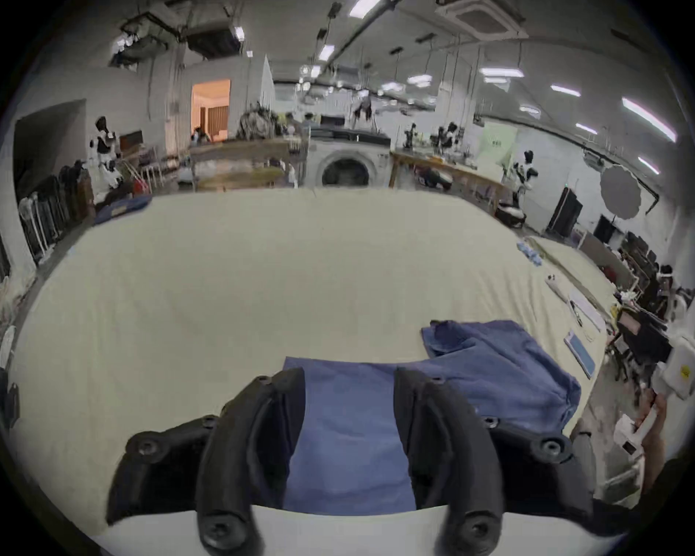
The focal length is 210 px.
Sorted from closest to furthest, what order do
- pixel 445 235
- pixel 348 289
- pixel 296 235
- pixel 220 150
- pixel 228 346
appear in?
pixel 228 346
pixel 348 289
pixel 296 235
pixel 445 235
pixel 220 150

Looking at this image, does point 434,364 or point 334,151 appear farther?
point 334,151

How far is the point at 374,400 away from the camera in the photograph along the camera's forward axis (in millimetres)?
236

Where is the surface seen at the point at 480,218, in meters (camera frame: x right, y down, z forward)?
(0.716, -0.321, 0.955)

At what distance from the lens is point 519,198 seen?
2.990 metres

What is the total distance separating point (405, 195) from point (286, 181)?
1.003 m

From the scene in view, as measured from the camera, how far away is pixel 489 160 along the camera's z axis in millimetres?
3801

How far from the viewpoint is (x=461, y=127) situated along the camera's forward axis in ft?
15.772

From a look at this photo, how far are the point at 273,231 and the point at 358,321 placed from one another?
1.111 feet

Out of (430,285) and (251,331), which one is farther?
(430,285)

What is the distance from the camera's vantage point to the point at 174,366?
0.207 metres

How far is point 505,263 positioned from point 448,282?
13.47 inches

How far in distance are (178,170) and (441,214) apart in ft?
12.645

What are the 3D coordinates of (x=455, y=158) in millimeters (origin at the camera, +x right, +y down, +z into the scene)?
(2282, -2508, 3571)

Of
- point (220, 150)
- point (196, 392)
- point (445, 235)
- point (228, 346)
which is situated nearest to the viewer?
point (196, 392)

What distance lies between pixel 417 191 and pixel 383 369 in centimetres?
109.3

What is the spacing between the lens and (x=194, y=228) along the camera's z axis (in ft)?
1.566

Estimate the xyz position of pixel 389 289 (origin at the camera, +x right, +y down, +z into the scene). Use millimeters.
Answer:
(82, 24, 408)

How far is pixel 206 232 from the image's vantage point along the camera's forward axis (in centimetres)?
47.1

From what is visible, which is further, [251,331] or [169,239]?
[169,239]

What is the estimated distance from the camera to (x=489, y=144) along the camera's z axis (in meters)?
3.733

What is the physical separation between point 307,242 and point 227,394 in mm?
375

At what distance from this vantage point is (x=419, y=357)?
0.975ft
